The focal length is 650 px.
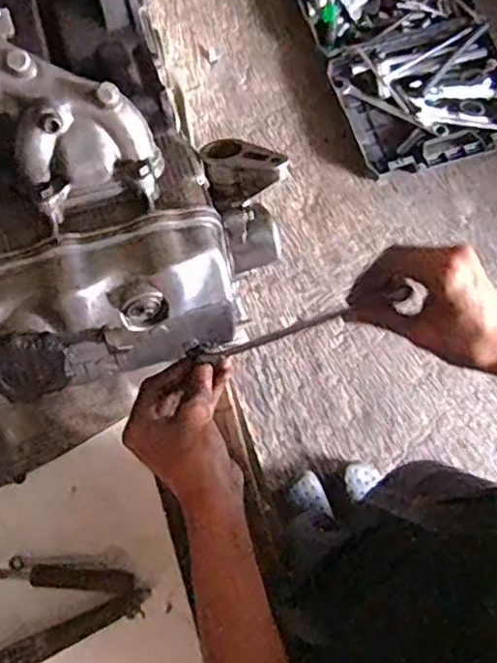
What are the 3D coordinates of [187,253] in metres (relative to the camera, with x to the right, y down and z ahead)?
(-0.044, -0.057, 0.470)

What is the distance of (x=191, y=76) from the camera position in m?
1.501

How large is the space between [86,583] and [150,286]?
38.1 centimetres

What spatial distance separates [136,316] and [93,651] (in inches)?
15.89

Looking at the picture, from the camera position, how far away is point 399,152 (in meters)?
1.486

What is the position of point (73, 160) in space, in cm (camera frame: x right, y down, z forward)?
(-12.8, -12.5, 47.2)

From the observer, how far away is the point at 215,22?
5.025 feet

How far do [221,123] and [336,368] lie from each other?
2.048 ft

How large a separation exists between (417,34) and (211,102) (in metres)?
0.517

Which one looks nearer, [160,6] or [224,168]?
[224,168]

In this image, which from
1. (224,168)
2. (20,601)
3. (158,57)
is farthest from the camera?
(20,601)

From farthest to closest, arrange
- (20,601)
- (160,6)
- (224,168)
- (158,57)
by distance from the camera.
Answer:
(160,6) → (20,601) → (158,57) → (224,168)

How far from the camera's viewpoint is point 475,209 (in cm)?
149.9

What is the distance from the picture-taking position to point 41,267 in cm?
46.4

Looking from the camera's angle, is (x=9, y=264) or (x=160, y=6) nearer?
(x=9, y=264)

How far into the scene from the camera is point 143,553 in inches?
28.10

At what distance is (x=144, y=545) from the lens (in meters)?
0.717

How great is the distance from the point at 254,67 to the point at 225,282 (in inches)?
46.74

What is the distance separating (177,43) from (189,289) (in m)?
1.223

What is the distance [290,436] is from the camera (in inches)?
54.67

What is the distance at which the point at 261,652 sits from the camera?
0.453 m

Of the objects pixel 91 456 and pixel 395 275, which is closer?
pixel 395 275

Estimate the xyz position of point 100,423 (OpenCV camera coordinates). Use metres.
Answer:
(-0.159, 0.098, 0.707)
